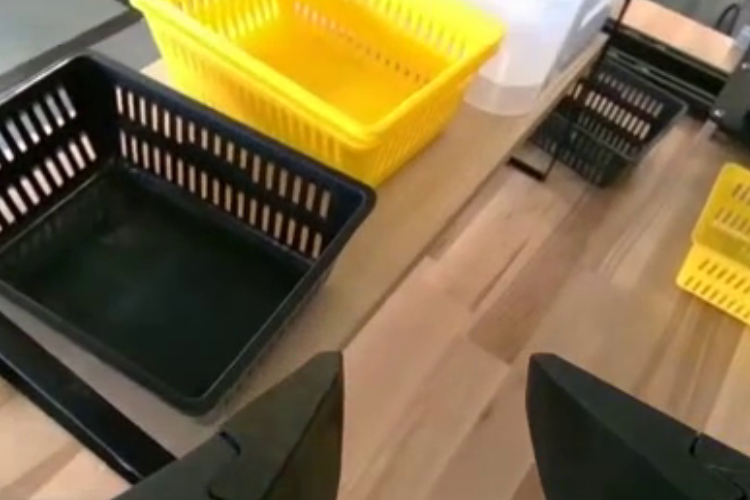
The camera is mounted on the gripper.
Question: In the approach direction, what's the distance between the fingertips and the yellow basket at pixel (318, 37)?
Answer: 32.8 cm.

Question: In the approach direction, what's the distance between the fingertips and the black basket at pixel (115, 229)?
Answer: 18.6 cm.

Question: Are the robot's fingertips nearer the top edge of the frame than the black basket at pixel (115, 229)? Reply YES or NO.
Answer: NO.

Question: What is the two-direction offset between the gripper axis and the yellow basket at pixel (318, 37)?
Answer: Left: 5.7 cm and up: 6.1 cm.

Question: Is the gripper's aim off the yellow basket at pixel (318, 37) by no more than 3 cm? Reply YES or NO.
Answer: NO.

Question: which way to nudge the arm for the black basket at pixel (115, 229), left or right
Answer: Left.

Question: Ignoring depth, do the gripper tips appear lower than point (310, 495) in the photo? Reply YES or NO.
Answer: NO.

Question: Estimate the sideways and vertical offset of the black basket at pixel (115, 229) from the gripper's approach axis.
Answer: Left: 14.0 cm and down: 2.5 cm.

